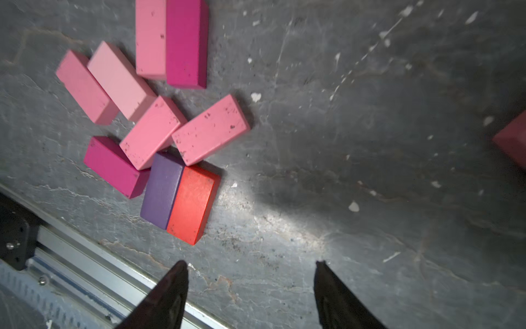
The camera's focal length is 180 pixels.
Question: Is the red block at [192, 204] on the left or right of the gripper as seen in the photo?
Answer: Left.

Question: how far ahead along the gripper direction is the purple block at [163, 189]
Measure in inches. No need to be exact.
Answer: 3 inches.

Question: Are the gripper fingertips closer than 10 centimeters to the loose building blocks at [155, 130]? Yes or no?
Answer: No.

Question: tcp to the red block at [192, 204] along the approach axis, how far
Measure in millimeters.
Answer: 63 millimeters.

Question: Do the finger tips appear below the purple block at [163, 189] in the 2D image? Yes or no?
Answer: Yes.

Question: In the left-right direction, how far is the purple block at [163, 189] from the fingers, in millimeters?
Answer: 79 millimeters to the left.

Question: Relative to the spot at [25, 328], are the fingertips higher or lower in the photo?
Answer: Higher.

